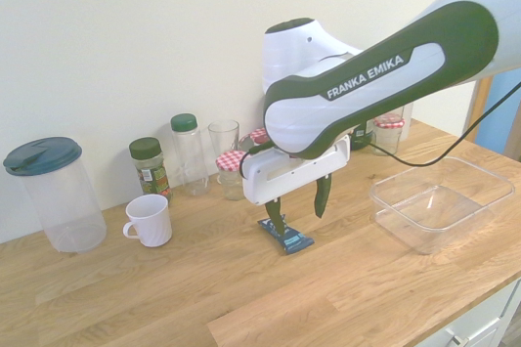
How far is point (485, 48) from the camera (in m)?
0.304
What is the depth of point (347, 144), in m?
0.650
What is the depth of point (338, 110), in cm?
39.5
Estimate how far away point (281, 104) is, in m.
0.429
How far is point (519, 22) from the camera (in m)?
0.295
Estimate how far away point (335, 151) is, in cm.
65.7
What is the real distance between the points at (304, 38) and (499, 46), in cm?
24.5
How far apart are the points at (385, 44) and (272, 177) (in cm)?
30.1
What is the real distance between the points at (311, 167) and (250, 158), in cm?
11.4
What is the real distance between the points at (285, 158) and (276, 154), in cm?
1.8
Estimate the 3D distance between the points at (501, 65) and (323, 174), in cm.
36.4
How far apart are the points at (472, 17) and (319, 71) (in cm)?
17.8
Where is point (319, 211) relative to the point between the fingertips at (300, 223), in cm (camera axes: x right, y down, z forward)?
3.5, -2.2, 0.1
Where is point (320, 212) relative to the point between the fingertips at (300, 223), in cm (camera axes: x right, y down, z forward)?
3.7, -2.0, -0.1
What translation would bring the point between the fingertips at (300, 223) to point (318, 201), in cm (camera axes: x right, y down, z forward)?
3.2, -4.0, -1.0
